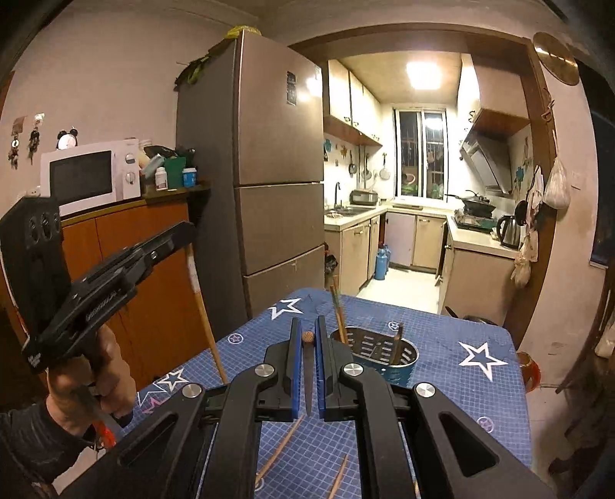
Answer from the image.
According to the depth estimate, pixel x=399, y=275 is 2.789 m from the camera.
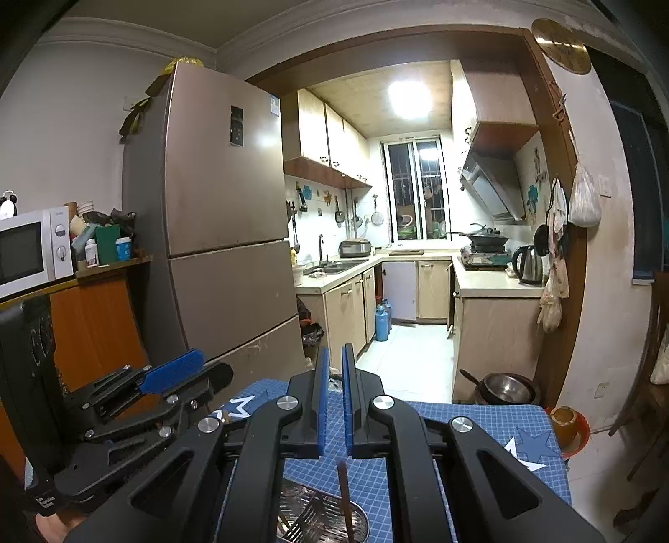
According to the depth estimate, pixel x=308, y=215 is 2.450 m from the camera.
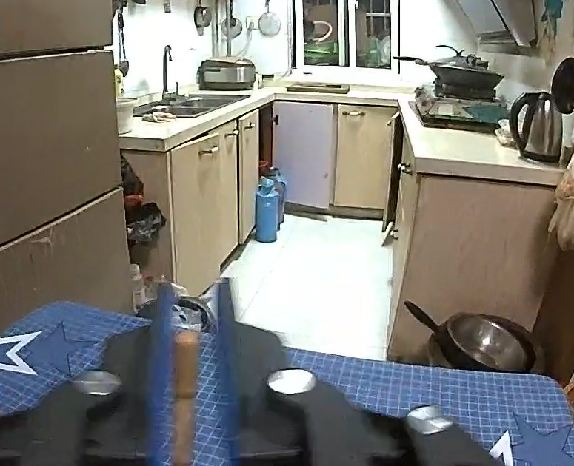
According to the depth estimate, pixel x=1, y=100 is 0.667 m from the camera.
